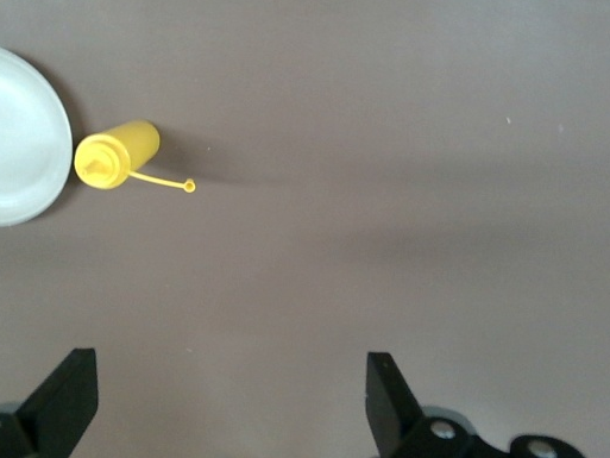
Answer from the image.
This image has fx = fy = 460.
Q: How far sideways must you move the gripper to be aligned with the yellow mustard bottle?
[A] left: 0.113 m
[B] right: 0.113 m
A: [A] left: 0.113 m
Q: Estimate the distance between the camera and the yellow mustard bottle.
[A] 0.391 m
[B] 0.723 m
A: [A] 0.391 m
